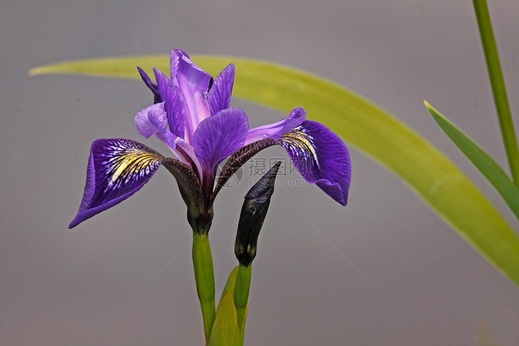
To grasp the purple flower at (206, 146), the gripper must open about 0.075 m.
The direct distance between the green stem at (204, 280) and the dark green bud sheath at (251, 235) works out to 0.019 m.
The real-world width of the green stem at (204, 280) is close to 0.005 m.
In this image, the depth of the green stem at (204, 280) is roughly 0.200 m.
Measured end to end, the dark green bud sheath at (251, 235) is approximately 0.050 m.
